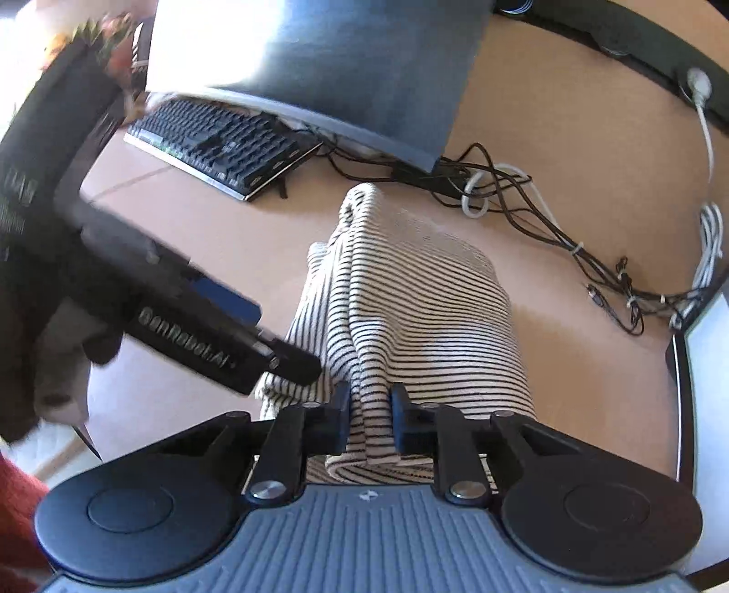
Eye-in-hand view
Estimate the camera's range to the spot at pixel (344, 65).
around 0.306 m

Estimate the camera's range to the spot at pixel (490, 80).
around 0.399 m

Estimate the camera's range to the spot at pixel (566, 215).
around 0.435 m

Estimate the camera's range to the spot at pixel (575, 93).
around 0.336 m

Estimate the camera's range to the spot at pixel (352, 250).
around 0.165 m

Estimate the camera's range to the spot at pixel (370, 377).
around 0.129 m

